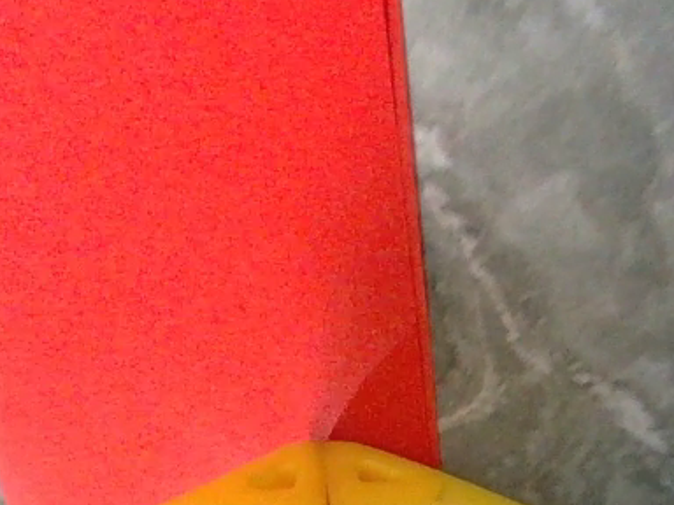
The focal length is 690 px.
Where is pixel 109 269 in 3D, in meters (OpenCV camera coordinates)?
(-0.033, 0.002, 0.099)

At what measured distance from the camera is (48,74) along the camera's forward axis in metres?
0.090

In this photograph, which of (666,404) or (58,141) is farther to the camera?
(58,141)

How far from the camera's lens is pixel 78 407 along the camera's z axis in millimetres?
118

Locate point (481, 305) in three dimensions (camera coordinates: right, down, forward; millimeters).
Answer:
(15, 6, 73)

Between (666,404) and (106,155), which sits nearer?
(666,404)

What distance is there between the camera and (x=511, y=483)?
80mm

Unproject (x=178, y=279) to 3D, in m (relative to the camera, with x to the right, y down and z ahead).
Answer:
(-0.021, 0.004, 0.092)

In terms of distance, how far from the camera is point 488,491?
0.252ft

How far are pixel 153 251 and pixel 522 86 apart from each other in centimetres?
5.4

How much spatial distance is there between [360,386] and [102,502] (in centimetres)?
6.9

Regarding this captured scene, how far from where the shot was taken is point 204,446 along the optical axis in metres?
0.104

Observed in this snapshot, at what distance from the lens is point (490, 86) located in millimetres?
64

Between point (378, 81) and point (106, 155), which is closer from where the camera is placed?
point (378, 81)

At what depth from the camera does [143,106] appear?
83mm

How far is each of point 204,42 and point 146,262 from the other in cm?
3.3

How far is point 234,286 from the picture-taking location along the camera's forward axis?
0.087 m

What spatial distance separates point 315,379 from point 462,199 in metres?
0.032

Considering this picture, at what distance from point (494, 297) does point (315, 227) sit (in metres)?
0.021

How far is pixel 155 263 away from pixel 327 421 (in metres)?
0.031

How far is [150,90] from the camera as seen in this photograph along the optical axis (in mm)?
82
